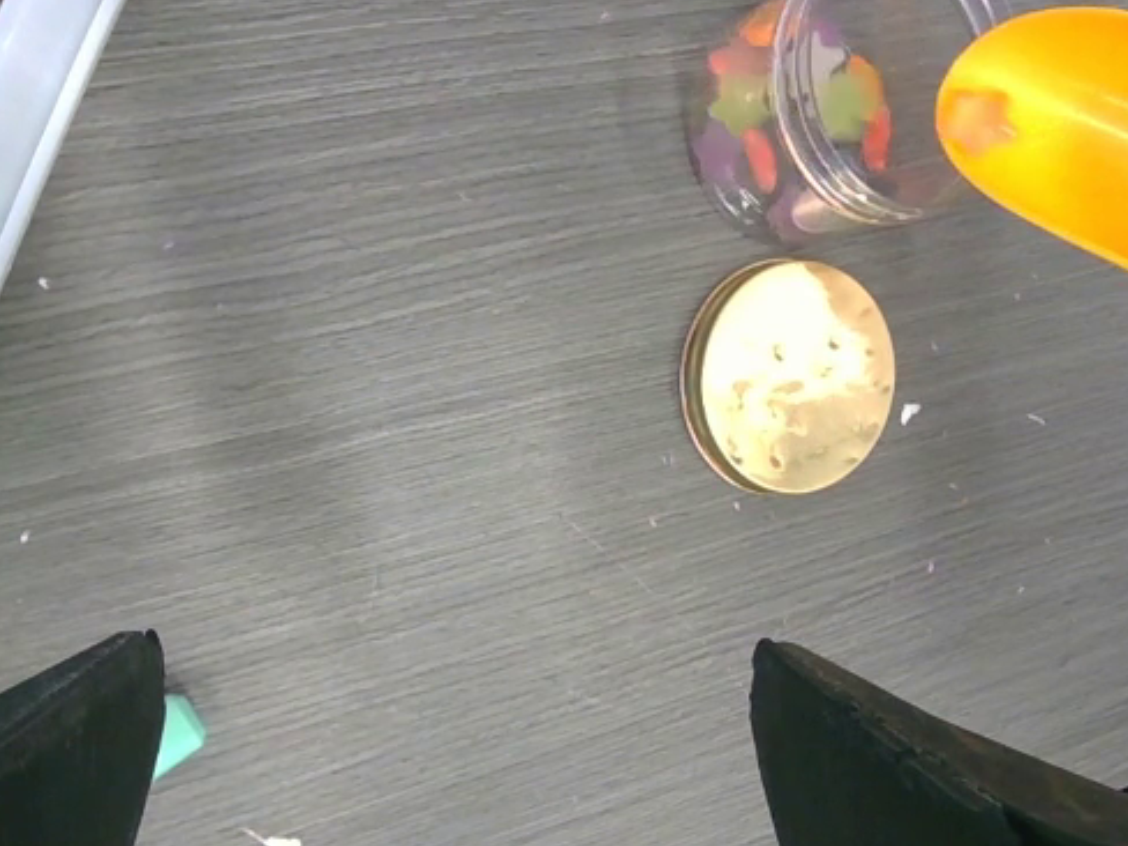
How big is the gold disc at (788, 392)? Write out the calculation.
Actual size ≈ 8.1 cm
Edges: (788, 262), (788, 493)
Apparent size = 493 - 262 = 231 px
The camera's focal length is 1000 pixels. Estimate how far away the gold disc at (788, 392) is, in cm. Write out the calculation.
Distance from the camera = focal length × actual size / apparent size = 1000 × 8.1 / 231 = 35.1 cm
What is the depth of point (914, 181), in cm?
30.7
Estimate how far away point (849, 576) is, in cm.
38.5
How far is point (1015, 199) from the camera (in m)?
0.291
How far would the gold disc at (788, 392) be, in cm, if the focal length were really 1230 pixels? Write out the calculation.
Distance from the camera = focal length × actual size / apparent size = 1230 × 8.1 / 231 = 43.1 cm
